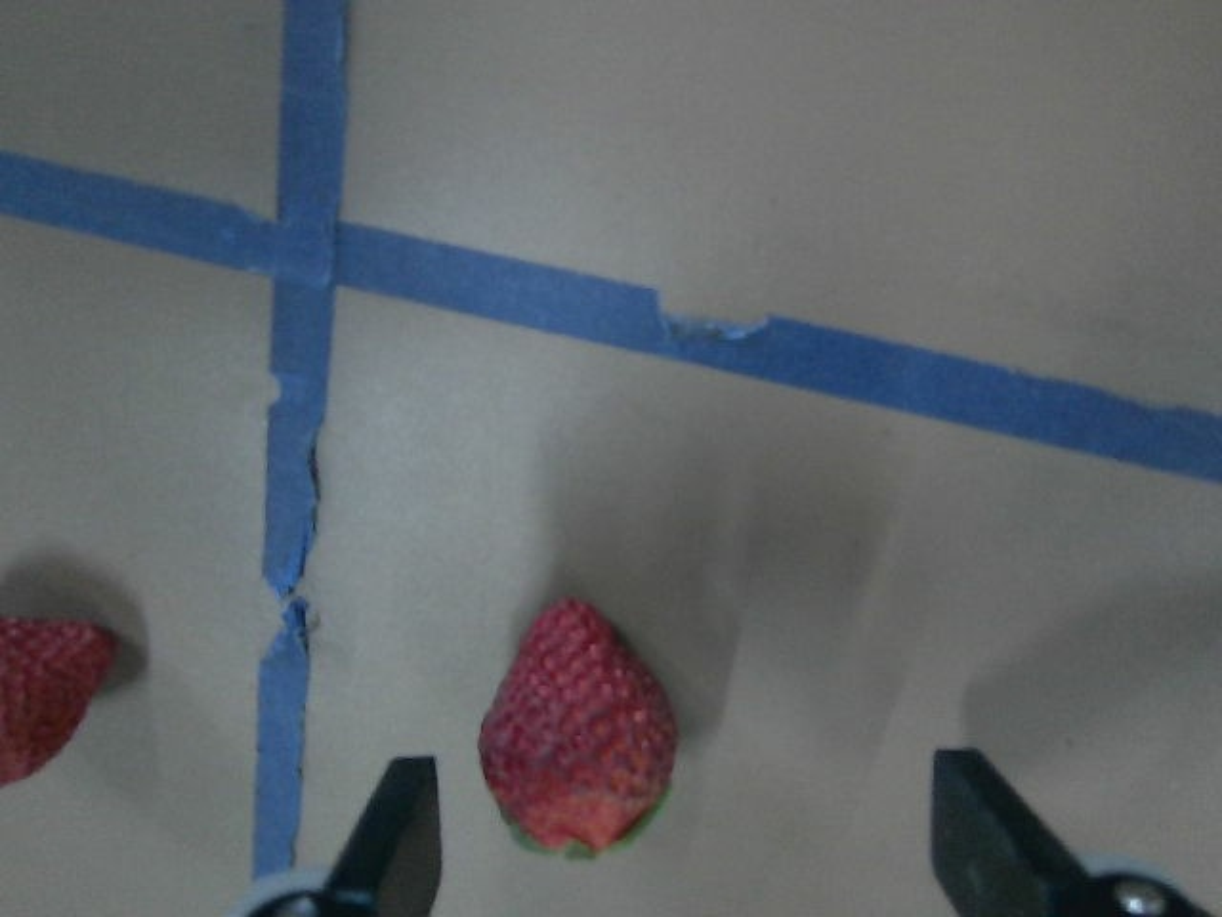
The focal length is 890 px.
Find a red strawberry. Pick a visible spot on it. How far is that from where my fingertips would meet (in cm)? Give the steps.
Where the fingertips would meet: at (681, 780), depth ≈ 16.0 cm
Red strawberry: at (579, 736), depth ≈ 13.2 cm
Forward = object depth - fingertip depth = 13.2 - 16.0 = -2.8 cm
Right of the fingertips ≈ -1.7 cm
Down from the fingertips ≈ -1.7 cm
Distance = √(forward² + right² + down²) = √((-2.8)² + (-1.7)² + (-1.7)²) = 3.7 cm
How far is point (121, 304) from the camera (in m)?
0.142
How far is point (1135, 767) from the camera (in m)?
0.148
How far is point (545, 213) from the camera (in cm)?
12.7
